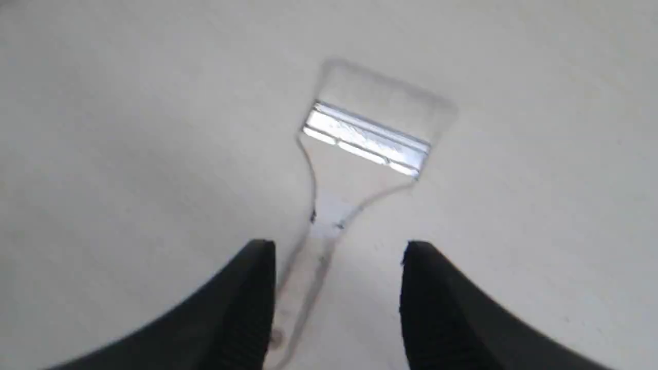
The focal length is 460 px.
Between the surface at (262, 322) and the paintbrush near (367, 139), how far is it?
251 mm.
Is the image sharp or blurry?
Somewhat blurry
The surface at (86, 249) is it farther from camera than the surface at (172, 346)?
Yes.
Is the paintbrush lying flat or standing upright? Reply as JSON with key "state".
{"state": "lying flat"}
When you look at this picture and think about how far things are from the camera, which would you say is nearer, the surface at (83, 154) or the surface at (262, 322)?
The surface at (262, 322).
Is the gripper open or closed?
Open
